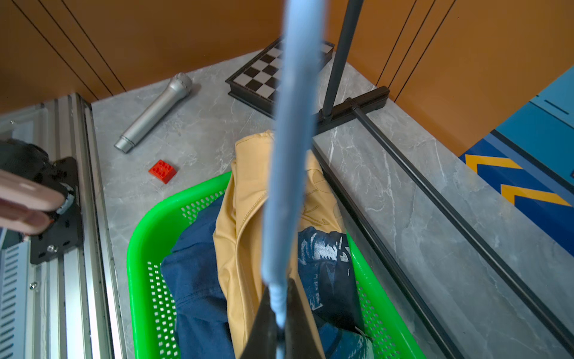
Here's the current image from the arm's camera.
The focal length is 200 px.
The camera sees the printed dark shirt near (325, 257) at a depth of 244 mm.
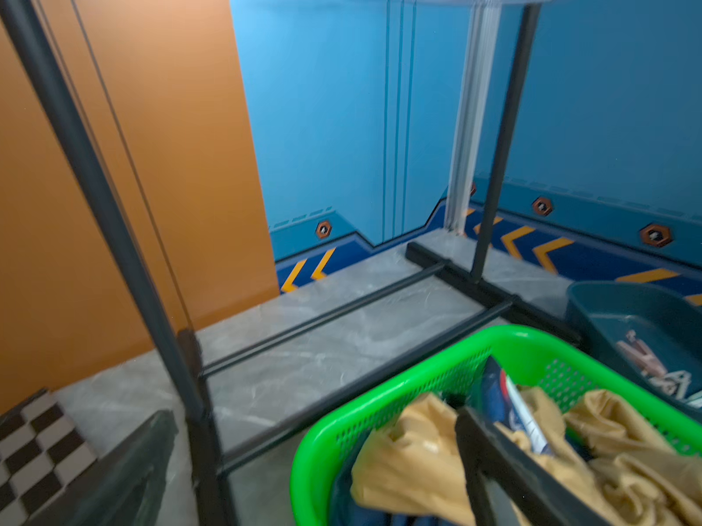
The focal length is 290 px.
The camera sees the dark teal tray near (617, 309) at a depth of 593 mm.
